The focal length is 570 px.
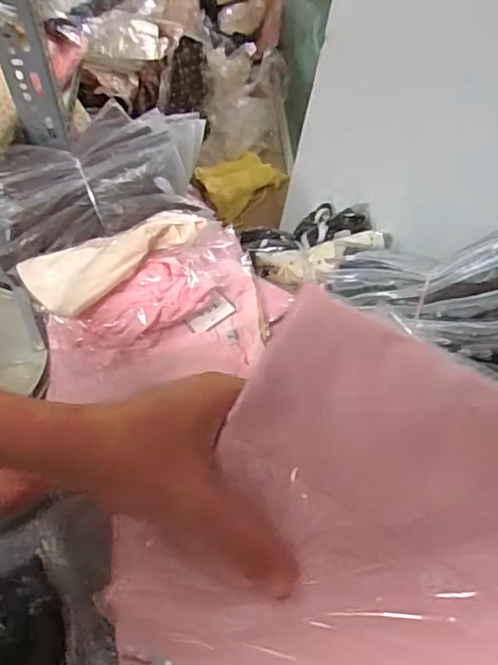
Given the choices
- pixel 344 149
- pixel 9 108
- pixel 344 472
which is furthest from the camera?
pixel 344 149

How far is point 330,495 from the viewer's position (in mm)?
286

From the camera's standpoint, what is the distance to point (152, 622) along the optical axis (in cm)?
26.8

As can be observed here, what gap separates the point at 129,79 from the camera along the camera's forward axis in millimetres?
1593

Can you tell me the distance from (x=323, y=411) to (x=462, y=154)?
0.698 metres

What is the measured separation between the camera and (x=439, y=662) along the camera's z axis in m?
0.257

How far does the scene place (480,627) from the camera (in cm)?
26.2

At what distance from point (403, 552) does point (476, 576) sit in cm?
3.0

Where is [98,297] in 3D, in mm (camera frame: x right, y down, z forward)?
(-179, -40, 644)

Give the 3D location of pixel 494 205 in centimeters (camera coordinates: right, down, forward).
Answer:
(33.6, -17.9, 88.4)

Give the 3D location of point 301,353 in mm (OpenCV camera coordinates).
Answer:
(23, 11, 296)

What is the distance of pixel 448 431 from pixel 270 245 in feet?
2.329

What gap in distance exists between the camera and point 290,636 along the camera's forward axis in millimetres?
266

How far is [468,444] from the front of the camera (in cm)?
28.1

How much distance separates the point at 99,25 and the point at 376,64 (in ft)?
1.459

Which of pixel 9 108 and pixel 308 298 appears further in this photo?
pixel 9 108

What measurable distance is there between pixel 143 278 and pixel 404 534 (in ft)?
1.513

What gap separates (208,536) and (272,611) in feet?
0.147

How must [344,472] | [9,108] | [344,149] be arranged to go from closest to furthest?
[344,472] → [9,108] → [344,149]

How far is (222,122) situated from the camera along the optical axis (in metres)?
1.692

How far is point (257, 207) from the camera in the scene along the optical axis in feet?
5.533

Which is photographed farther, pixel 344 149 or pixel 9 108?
pixel 344 149
